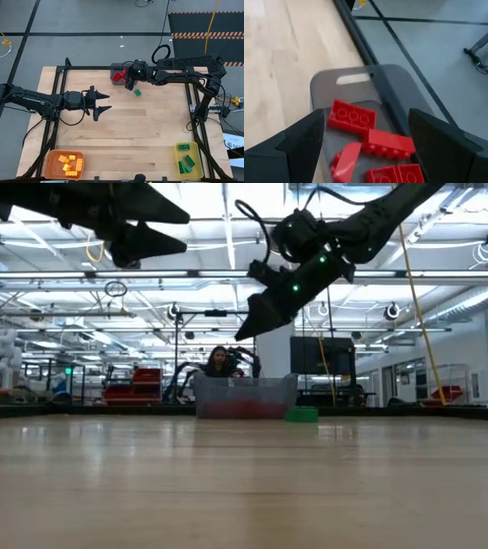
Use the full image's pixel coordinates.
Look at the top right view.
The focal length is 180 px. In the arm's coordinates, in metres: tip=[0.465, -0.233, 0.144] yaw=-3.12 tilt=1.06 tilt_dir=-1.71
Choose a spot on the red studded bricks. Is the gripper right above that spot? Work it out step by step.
Red studded bricks: at (352, 116)
Where the gripper would land: (332, 162)
Offset right in the image ≈ 0.025 m
Offset up in the image ≈ 0.066 m
Image right, in the arm's axes = (cos(yaw), sin(yaw)) = (cos(-3.12), sin(-3.12)) = (-1.000, -0.022)
Image up, in the arm's axes = (-sin(yaw), cos(yaw)) = (0.022, -1.000)
Move = offset right · image right + offset up · image up = 0.025 · (-1.000, -0.022) + 0.066 · (0.022, -1.000) = (-0.024, -0.067) m
Goal = tip + move = (0.465, -0.233) + (-0.024, -0.067) = (0.441, -0.300) m
Length of the move = √((-0.024)² + (-0.067)²) = 0.071 m
Lined up (within 0.02 m)? 0.071 ≥ 0.02, so no
